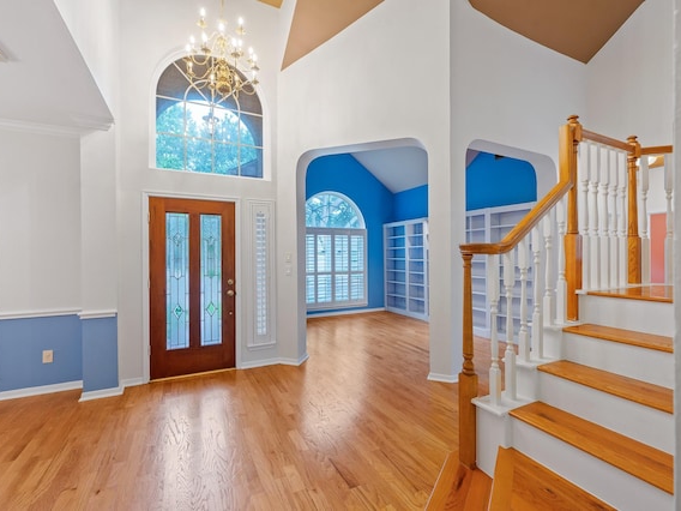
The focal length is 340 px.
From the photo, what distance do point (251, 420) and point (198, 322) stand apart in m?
1.54

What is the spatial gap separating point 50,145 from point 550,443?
4766 mm

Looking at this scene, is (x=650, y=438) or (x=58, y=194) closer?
(x=650, y=438)

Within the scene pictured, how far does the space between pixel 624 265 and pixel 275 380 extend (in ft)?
10.8

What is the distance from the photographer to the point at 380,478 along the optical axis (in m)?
2.06

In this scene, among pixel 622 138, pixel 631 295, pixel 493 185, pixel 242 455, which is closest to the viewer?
pixel 631 295

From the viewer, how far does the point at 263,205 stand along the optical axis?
167 inches

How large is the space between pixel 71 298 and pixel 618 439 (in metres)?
4.55

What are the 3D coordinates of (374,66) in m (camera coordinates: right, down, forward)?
(0.39, -2.13, 3.84)

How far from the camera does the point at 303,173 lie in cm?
433

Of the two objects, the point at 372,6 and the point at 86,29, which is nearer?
the point at 86,29

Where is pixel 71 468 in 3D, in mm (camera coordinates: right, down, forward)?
(-1746, 1381, 2256)

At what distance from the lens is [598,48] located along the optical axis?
456 centimetres

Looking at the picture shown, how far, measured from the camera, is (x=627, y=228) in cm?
243

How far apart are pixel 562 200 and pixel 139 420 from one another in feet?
11.8

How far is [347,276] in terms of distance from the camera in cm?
782

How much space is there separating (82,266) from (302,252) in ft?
7.40

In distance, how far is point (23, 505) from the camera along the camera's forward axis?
1.94m

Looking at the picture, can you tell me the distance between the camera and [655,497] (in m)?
1.21

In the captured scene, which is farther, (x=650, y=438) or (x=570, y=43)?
(x=570, y=43)

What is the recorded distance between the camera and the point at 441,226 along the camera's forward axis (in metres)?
3.55

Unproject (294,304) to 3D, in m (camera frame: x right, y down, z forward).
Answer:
(-0.56, 0.59, 4.20)

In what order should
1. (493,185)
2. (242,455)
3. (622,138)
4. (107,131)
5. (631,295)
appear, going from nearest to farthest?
(631,295) < (242,455) < (107,131) < (622,138) < (493,185)
